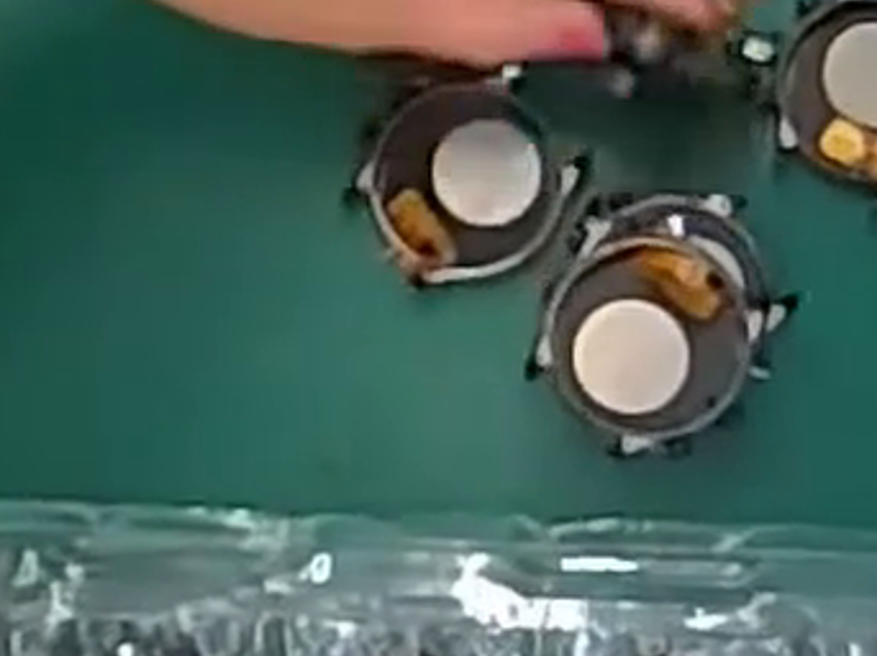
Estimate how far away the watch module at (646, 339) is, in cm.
41.9
